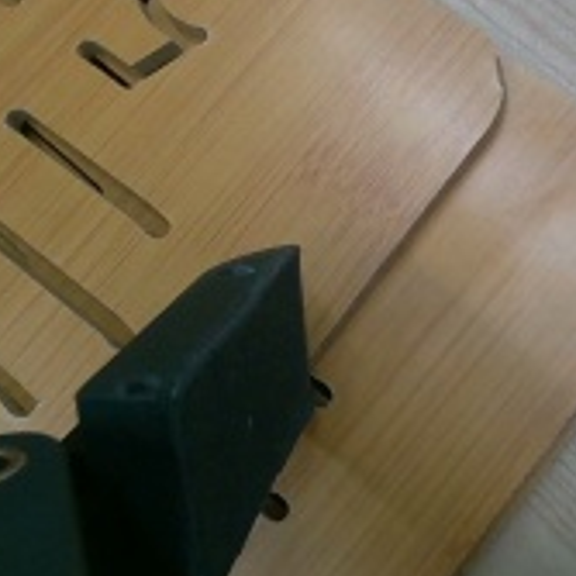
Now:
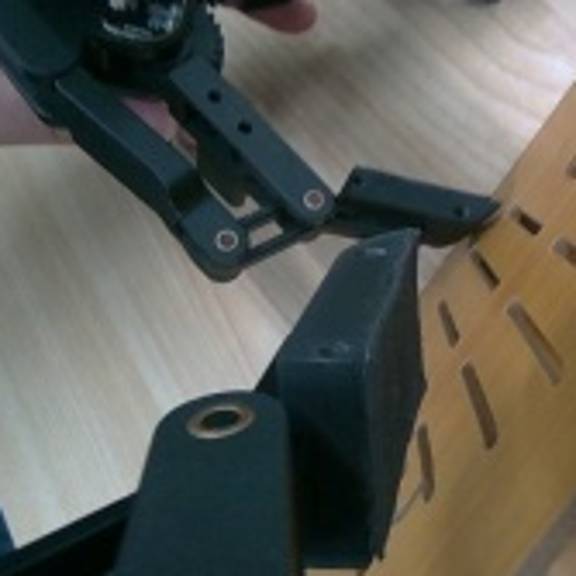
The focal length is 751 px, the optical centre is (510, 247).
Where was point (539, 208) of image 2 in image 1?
moved
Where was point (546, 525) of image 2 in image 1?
moved
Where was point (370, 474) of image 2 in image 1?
on the gripper
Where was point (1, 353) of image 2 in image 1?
out of view
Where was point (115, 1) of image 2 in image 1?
out of view
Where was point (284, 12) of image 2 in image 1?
out of view
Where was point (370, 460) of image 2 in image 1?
on the gripper
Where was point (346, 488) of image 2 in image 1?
on the gripper
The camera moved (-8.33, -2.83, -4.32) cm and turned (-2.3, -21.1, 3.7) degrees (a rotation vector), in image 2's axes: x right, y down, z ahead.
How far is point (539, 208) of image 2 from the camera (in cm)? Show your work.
In image 1: it moved, so can't triangulate
Depth by eye ≈ 16.8 cm
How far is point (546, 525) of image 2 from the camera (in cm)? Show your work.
In image 1: it moved, so can't triangulate
Depth by eye ≈ 8.1 cm
